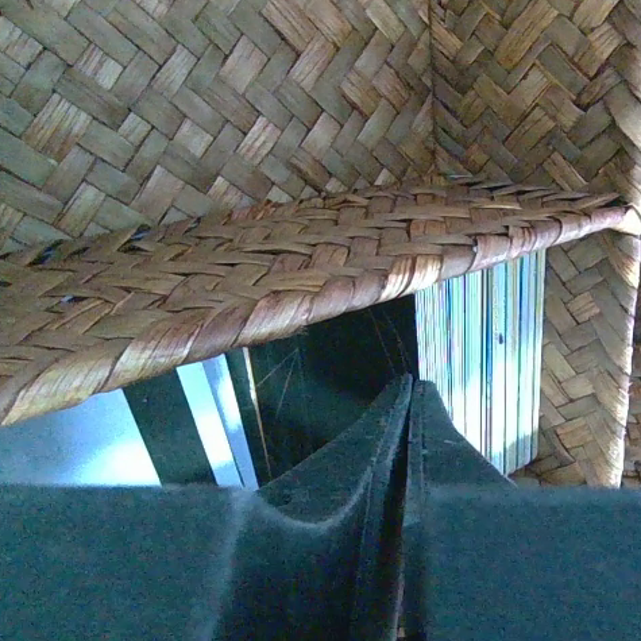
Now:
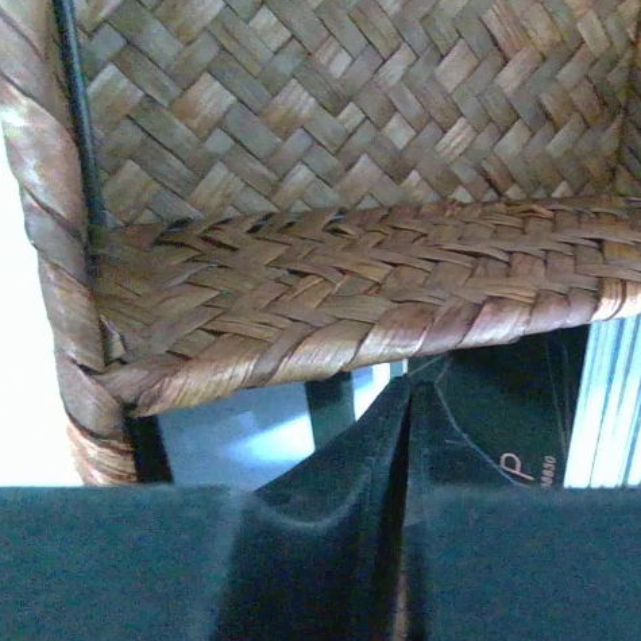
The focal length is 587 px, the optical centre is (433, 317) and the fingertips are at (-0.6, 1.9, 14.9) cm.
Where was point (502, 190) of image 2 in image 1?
[320, 186]
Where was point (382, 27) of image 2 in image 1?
[150, 31]
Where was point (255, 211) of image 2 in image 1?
[41, 241]
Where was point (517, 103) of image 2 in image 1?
[318, 96]
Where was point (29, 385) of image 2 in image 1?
out of view
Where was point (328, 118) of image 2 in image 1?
[107, 132]
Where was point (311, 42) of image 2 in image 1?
[68, 53]
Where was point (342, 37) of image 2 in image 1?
[105, 44]
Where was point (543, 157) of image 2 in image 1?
[356, 147]
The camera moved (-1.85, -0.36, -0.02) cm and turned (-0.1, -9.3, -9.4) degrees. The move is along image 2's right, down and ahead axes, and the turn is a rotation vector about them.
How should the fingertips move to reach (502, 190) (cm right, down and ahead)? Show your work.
Match in image 1: (320, 186)
Lens distortion: small
Corrected for the turn = (320, 186) rotated by (0.1, 9.3, 9.4) degrees = (439, 178)
Shift in x = 439 - 502 = -63 px
Pixels from centre = 439 - 433 = 6 px
Depth = (focal length * move right - pixels from centre * move ahead) / shift = (587 * (-1.85) - 6 * (-0.02)) / (-63) = (-1085.95 - (-0.12)) / (-63) = -1085.83 / (-63) = 17.2 cm
Right of the camera = (x - centre x) * depth / focal length = (502 - 433) * 17.2 / 587 = 2.0 cm
Down from the camera = (y - centre y) * depth / focal length = (190 - 317) * 17.2 / 587 = -3.7 cm
Offset = (right, down, depth) - fingertips = (2.0, -3.7, 17.2) - (-0.6, 1.9, 14.9) = (2.6, -5.6, 2.3) cm
Between the fingers? no
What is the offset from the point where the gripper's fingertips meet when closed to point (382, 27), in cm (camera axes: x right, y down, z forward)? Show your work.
Match in image 1: (150, 31)
Lens distortion: small
Corrected for the turn = (150, 31) rotated by (0.1, 9.3, 9.4) degrees = (306, 13)
Shift in x = 306 - 382 = -76 px
Pixels from centre = 306 - 433 = -127 px
Depth = (focal length * move right - pixels from centre * move ahead) / shift = (587 * (-1.85) - (-127) * (-0.02)) / (-76) = (-1085.95 - 2.54) / (-76) = -1088.49 / (-76) = 14.3 cm
Right of the camera = (x - centre x) * depth / focal length = (382 - 433) * 14.3 / 587 = -1.2 cm
Down from the camera = (y - centre y) * depth / focal length = (27 - 317) * 14.3 / 587 = -7.1 cm
Offset = (right, down, depth) - fingertips = (-1.2, -7.1, 14.3) - (-0.6, 1.9, 14.9) = (-0.6, -9.0, -0.6) cm
Between the fingers? no
